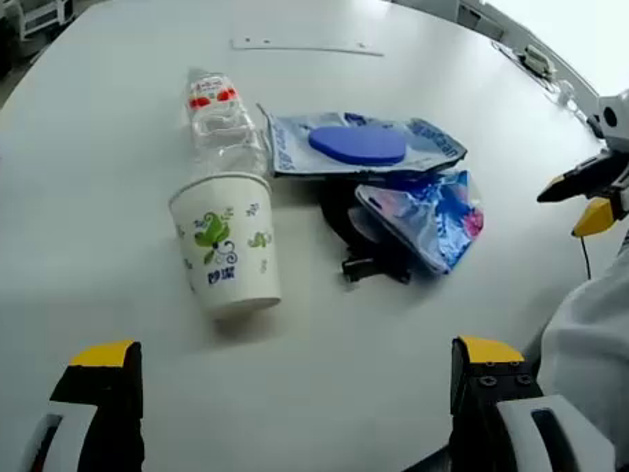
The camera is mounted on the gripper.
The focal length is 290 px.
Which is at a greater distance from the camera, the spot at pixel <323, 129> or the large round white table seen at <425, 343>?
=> the spot at pixel <323, 129>
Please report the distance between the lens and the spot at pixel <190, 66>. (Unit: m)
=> around 0.345 m
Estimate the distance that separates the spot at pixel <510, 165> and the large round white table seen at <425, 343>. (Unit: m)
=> around 0.351 m
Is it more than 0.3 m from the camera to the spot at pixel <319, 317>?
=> nope
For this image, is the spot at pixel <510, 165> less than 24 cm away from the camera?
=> nope
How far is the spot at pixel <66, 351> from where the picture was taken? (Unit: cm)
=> around 14.4 cm
